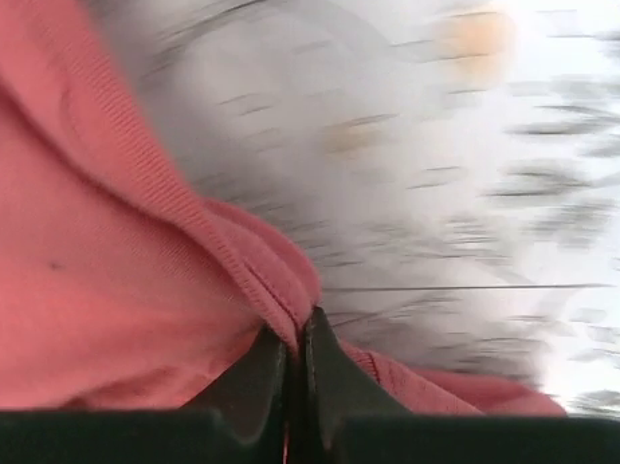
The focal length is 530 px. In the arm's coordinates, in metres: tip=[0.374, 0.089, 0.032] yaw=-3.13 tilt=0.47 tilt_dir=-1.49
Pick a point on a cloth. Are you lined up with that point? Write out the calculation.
Cloth: pixel (54, 271)
Where the gripper would land: (300, 300)
Gap right in the picture ≈ -0.068 m
Gap up in the picture ≈ 0.015 m
Picture right, in the arm's axes = (cos(yaw), sin(yaw)) = (cos(-3.13), sin(-3.13)) = (-1.000, -0.012)
Picture up, in the arm's axes = (-sin(yaw), cos(yaw)) = (0.012, -1.000)
Move = gap right * picture right + gap up * picture up = -0.068 * (-1.000, -0.012) + 0.015 * (0.012, -1.000) = (0.068, -0.014) m
Goal = tip + move = (0.374, 0.089) + (0.068, -0.014) = (0.442, 0.075) m
Distance to move = sqrt(0.068^2 + (-0.014)^2) = 0.069 m
Lined up (within 0.02 m)? 0.069 >= 0.02, so no
